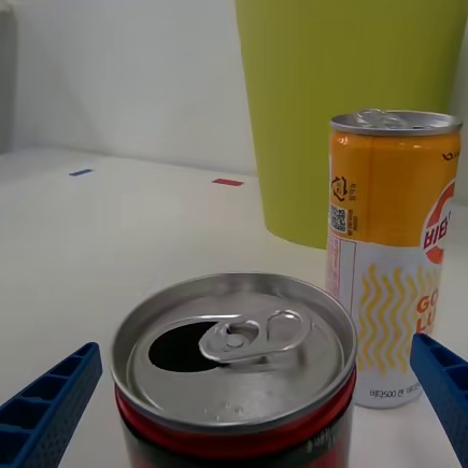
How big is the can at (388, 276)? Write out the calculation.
Real size: about 13.6 cm
Edge pixels: (383, 406), (396, 110)
Apparent size = sqrt((396 - 383)^2 + (406 - 110)^2) = 296 px
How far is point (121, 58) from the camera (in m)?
0.632
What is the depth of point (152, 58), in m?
0.605
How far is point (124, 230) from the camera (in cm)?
42.0
